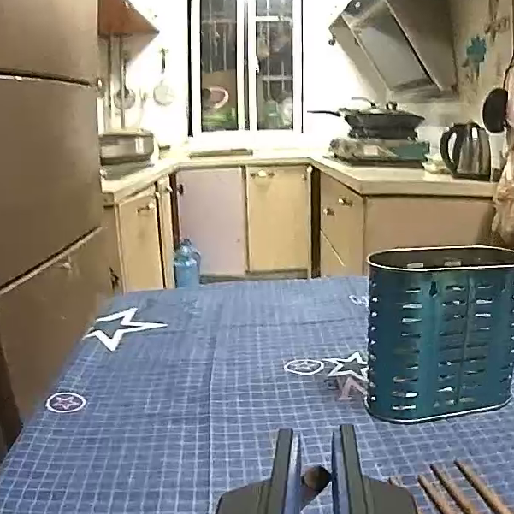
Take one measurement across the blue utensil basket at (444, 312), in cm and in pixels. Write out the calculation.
Actual size ≈ 16.1 cm
Edges: (448, 416), (449, 247)
Apparent size = √((449 − 448)² + (416 − 247)²) = 169 px
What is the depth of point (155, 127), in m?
3.246
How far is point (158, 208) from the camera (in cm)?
230.9
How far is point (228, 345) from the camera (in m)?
0.626
